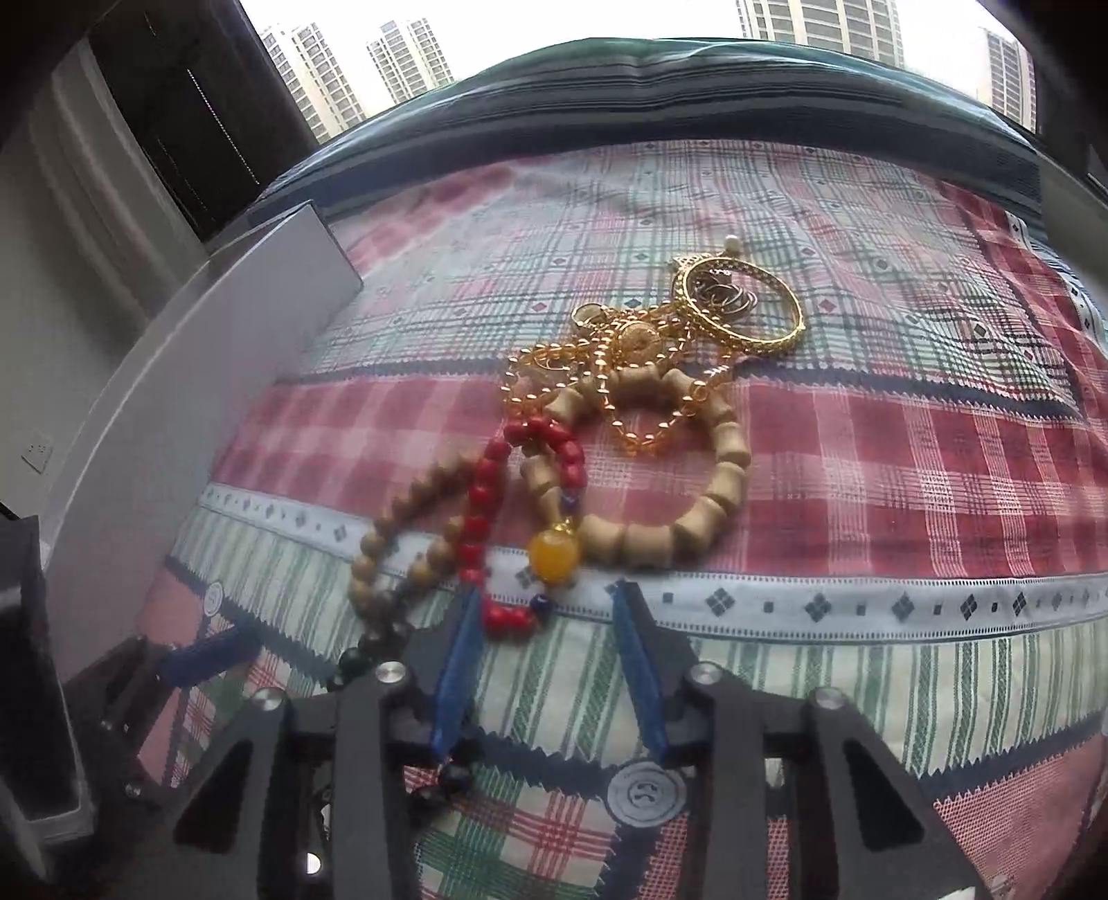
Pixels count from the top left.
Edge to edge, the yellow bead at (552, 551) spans 0.6 inches.
